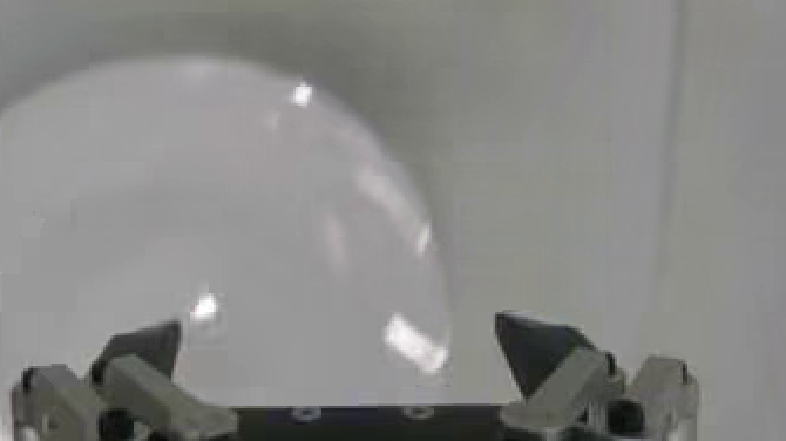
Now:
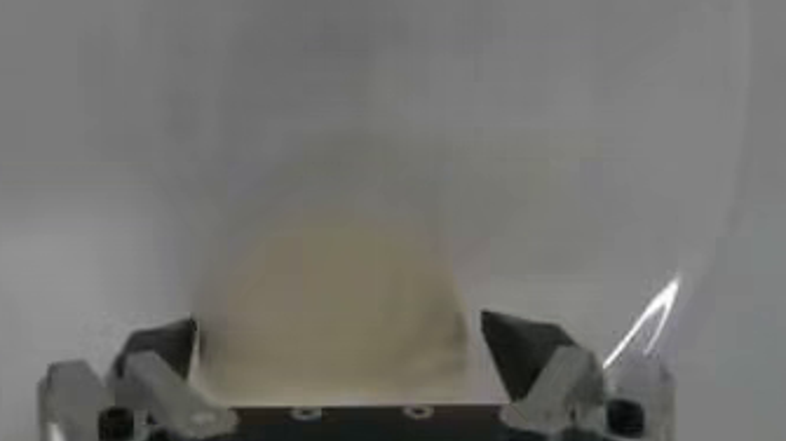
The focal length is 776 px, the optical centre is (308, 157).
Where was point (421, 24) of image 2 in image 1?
[271, 342]
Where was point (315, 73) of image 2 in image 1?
[209, 364]
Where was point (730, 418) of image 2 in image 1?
out of view
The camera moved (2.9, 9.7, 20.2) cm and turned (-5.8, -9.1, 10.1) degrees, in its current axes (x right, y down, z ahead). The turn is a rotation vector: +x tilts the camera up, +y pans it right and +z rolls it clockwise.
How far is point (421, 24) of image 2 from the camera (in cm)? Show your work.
In image 1: (271, 342)
Lens distortion: small
Without the rotation = (271, 342) rotated by (5.8, 9.1, -10.1) degrees = (420, 255)
Parallax in y = 255 - 24 = 231 px
Pixels from centre = 255 - 157 = 98 px
Depth = (focal length × move down - pixels from centre × move ahead) / parallax = (776 × 9.7 - 98 × 20.2) / 231 = (7527.2 - 1979.6) / 231 = 5547.6 / 231 = 24.0 cm
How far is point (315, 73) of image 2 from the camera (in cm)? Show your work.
In image 1: (209, 364)
Lens distortion: small
Without the rotation = (209, 364) rotated by (5.8, 9.1, -10.1) degrees = (363, 284)
Parallax in y = 284 - 73 = 211 px
Pixels from centre = 284 - 157 = 127 px
Depth = (focal length × move down - pixels from centre × move ahead) / parallax = (776 × 9.7 - 127 × 20.2) / 211 = (7527.2 - 2565.4) / 211 = 4961.8 / 211 = 23.5 cm
